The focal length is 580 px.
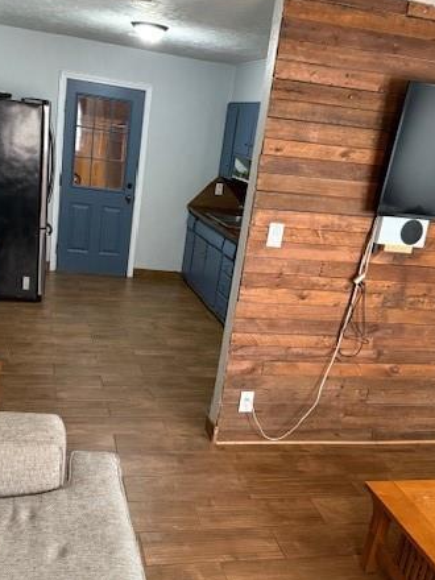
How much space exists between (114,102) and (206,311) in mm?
2290

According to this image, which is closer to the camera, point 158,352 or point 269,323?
point 269,323

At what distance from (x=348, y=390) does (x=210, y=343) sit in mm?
1605

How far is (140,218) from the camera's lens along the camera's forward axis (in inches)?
243

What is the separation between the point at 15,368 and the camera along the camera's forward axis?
365 cm

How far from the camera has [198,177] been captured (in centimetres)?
626

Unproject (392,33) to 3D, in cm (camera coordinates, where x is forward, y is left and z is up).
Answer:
(272, -79, 116)

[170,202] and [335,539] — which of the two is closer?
[335,539]

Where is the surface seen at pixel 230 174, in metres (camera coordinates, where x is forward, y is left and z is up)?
(5.92, -0.12, 1.16)

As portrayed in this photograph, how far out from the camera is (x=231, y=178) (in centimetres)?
591

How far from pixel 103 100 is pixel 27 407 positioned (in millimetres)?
3617

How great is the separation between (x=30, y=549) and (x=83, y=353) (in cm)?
267

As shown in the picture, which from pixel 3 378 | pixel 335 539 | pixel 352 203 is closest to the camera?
pixel 335 539

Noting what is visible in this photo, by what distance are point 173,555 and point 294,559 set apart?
49cm

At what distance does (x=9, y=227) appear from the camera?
4.74m

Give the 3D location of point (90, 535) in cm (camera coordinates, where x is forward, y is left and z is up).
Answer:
(150, 34, -66)

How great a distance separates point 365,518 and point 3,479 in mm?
1712

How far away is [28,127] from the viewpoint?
180 inches

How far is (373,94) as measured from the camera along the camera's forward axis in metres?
2.76

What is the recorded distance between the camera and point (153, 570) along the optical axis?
83.3 inches

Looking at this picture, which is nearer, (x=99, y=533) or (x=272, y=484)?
(x=99, y=533)

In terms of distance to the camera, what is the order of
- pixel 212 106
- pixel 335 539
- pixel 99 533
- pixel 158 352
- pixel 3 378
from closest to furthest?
pixel 99 533
pixel 335 539
pixel 3 378
pixel 158 352
pixel 212 106

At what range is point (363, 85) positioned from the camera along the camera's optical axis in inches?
108
